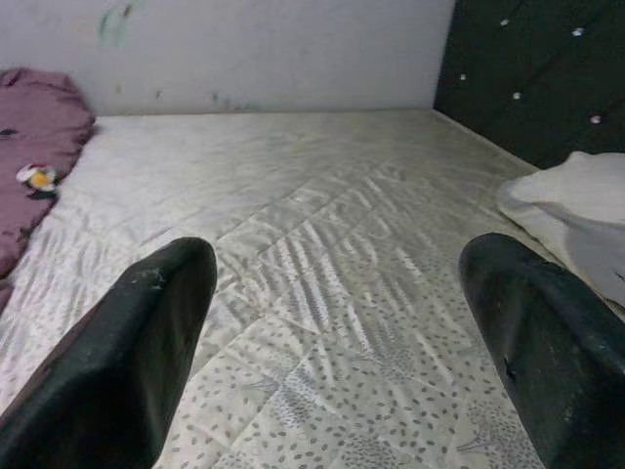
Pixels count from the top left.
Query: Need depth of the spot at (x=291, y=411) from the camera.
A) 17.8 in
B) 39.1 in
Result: A
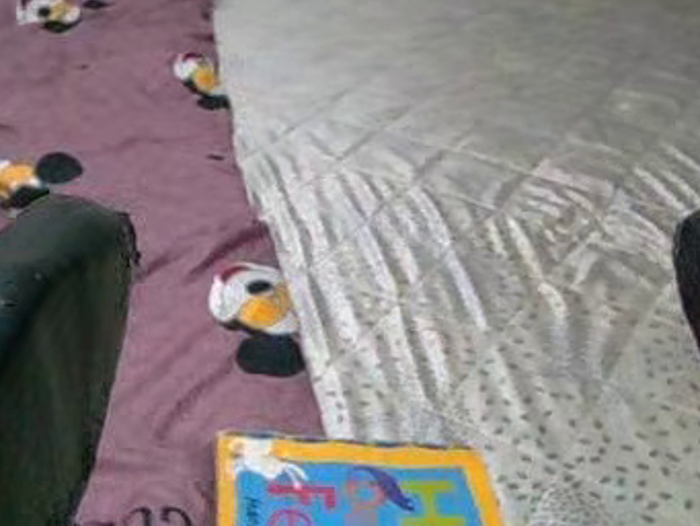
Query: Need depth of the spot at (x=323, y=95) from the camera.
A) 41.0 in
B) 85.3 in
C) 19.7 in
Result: A
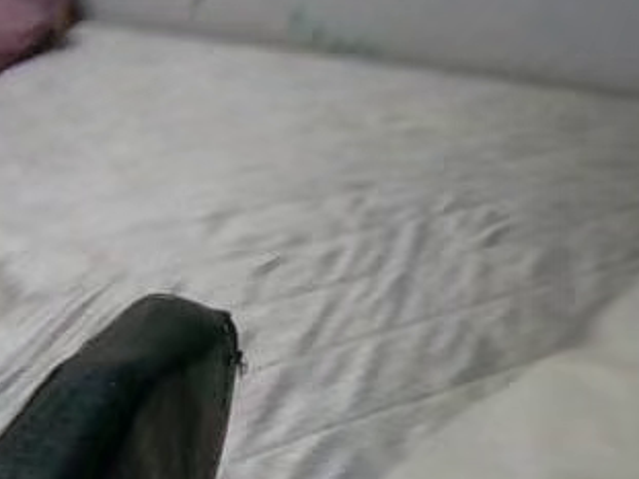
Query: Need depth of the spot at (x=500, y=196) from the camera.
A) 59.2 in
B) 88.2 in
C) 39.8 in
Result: C
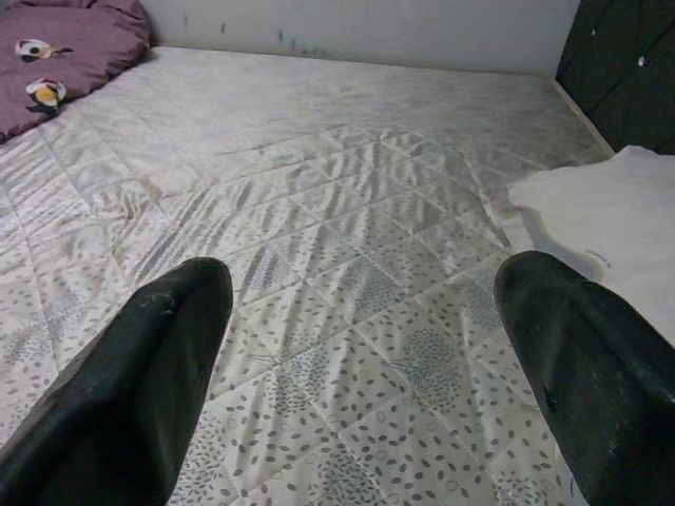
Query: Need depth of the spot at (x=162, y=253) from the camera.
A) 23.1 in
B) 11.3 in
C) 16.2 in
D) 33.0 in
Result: A
